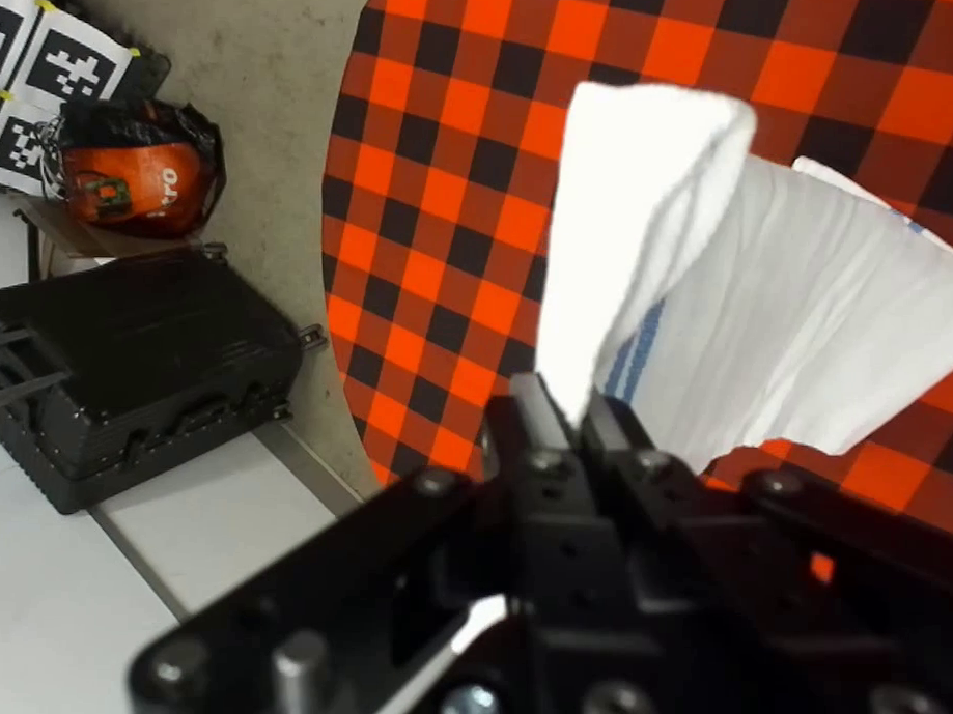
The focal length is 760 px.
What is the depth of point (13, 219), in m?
2.132
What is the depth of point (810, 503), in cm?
11.7
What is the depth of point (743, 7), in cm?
52.7
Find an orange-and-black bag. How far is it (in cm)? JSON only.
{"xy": [131, 184], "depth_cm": 174.9}
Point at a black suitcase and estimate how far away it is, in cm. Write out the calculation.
Position in the image: (129, 357)
Endpoints: (18, 284), (114, 495)
Size in the image = √((114 − 18)² + (495 − 284)²) = 232 px
Physical size ≈ 46.8 cm
Distance from the camera = focal length × physical size ÷ size in the image = 760 × 46.8 ÷ 232 = 153.3 cm
